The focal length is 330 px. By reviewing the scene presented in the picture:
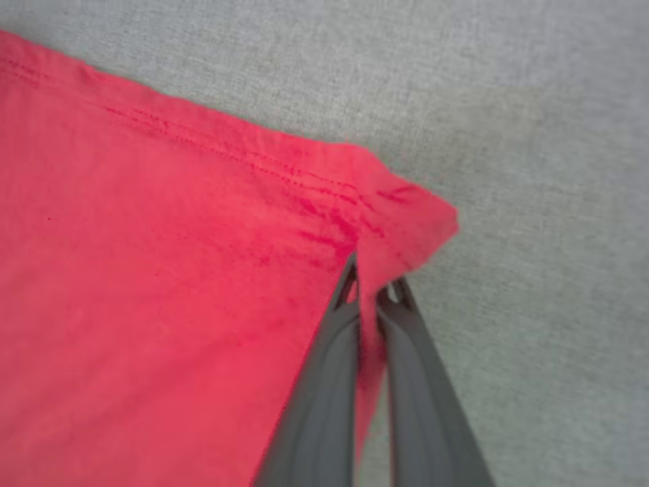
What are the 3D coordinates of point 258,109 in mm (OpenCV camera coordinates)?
(-31, -63, 160)

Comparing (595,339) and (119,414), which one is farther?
(119,414)

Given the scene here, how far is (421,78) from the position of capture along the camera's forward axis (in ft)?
0.490

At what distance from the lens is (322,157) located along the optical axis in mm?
142

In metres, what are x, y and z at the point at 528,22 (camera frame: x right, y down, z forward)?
(0.098, -0.107, 0.145)

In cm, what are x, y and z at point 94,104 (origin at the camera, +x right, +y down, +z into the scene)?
(-11.2, -6.8, 17.1)

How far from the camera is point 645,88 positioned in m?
0.133

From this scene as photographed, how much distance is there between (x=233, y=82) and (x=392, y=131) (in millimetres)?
80

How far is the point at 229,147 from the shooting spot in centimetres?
15.7

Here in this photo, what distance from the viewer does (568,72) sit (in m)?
0.139

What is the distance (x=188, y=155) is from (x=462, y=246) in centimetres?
13.3

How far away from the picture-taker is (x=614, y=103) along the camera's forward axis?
0.443 feet

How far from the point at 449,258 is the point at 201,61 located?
0.497ft

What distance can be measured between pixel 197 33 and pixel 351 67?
7.9cm

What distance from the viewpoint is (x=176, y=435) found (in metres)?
0.156

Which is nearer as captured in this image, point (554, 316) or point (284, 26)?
point (554, 316)

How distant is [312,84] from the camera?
0.157 m

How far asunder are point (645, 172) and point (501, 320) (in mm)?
96

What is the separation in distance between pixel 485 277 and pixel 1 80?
0.260 m

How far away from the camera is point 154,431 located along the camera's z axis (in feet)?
0.509
